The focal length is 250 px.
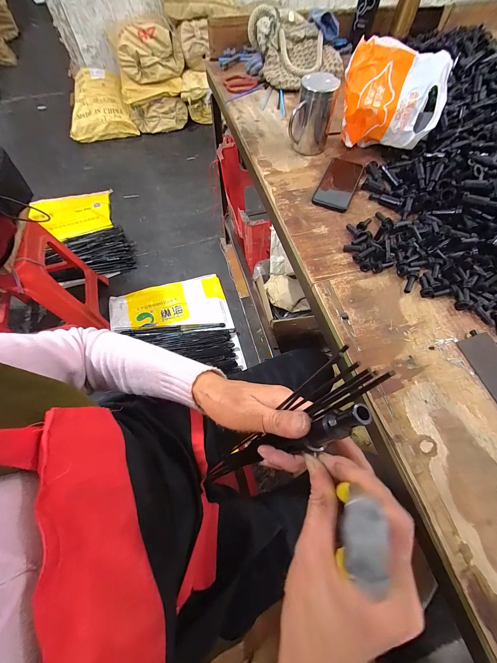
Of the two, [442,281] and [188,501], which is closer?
[188,501]

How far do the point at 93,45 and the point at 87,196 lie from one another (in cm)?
107.6

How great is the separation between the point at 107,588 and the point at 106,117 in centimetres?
238.7

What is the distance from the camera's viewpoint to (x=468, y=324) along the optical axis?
39.4cm

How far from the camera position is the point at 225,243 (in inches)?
54.58

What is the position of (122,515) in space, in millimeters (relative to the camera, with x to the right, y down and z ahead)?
(-106, 155, 210)

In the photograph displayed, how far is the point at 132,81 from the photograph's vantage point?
1583 millimetres

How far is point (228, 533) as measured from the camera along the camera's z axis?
376 millimetres

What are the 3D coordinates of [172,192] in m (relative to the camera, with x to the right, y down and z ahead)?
(-0.482, -0.882, 1.576)

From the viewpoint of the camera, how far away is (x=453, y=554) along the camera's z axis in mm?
271

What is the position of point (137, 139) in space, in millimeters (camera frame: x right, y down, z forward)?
(-787, -1359, 1765)

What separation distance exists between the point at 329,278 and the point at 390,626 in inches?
15.62

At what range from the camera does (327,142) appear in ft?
1.965

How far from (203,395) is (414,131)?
652mm

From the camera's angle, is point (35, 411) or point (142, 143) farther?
point (142, 143)

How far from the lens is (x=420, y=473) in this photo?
0.305 m

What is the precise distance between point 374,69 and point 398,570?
739mm

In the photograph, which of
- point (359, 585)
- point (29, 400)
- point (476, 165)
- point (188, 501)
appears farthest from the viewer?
point (476, 165)

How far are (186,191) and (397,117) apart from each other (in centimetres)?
134.9

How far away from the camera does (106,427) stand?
0.233 m

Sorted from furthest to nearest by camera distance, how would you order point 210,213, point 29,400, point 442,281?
point 210,213
point 442,281
point 29,400

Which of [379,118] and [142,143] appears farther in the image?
[142,143]

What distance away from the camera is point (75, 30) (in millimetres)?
1625
